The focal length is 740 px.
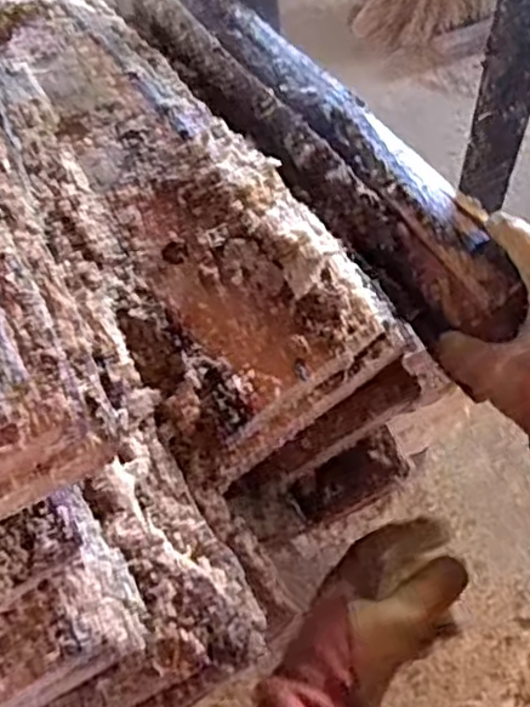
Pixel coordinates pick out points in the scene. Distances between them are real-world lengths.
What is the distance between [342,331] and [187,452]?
11.5 cm

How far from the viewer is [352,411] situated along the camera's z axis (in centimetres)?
52.1

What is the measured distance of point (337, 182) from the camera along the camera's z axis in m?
0.553

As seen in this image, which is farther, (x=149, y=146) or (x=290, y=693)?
(x=149, y=146)

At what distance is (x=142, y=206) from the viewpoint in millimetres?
513

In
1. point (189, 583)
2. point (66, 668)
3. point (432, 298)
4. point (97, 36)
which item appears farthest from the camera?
point (97, 36)

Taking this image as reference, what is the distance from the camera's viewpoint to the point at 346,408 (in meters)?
0.519

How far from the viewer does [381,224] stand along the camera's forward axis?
20.72 inches

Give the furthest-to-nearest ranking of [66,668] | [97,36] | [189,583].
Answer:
[97,36]
[189,583]
[66,668]

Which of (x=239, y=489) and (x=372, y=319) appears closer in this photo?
(x=372, y=319)

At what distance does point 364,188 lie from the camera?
0.540 meters

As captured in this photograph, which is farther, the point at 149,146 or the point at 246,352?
the point at 149,146

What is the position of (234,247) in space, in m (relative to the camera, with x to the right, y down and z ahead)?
(-0.020, -0.068, 0.472)

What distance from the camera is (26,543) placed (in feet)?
1.102

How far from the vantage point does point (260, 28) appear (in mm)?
703

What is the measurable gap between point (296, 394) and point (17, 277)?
0.170 metres

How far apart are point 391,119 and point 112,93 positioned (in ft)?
5.024

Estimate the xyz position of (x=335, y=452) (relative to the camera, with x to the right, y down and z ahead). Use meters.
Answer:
(0.049, 0.068, 0.521)

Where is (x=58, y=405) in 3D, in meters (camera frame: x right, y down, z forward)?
(-0.082, 0.020, 0.299)

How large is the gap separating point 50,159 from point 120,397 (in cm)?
21.3

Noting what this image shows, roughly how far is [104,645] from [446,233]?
0.325m

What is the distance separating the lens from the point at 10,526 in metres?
0.341

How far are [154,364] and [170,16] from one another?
0.421 meters
